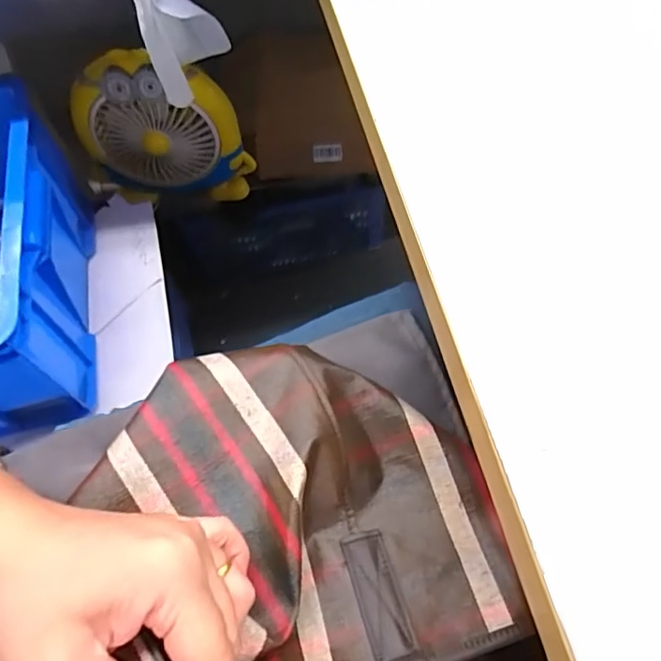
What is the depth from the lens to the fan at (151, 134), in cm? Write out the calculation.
Edges: (73, 124), (239, 125)
Physical span across the view ≈ 26.1 cm
Span in the image = √((239 − 73)² + (125 − 124)²) = 166 px
Focal length ≈ 540 px
Depth = focal length × physical span / span in the image = 540 × 26.1 / 166 = 84.9 cm
